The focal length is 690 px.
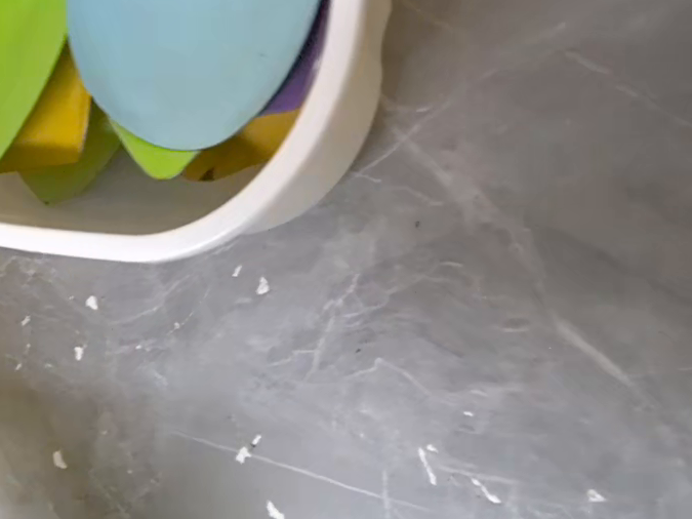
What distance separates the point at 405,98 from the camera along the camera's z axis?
0.683 ft

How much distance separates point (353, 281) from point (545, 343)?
0.165ft

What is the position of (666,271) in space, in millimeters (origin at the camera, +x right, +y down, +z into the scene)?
(70, 4, 192)

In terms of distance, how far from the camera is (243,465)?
0.704ft

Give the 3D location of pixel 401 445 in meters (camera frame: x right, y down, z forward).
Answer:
(0.013, 0.049, 0.204)

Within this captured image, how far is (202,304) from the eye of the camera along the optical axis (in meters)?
0.22

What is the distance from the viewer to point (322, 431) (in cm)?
21.0

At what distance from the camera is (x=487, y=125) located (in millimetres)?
203

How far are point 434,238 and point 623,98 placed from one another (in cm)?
5.2

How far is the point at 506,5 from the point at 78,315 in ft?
0.51

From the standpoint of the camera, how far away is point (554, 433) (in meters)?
0.20

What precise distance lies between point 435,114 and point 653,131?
0.161ft

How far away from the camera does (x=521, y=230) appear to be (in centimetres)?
20.0

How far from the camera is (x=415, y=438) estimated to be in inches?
8.00

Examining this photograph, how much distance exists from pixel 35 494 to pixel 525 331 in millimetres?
172

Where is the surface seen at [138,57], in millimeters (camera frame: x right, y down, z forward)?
(-54, -49, 177)

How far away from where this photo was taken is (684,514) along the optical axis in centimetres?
18.8

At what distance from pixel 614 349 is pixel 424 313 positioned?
0.04 metres
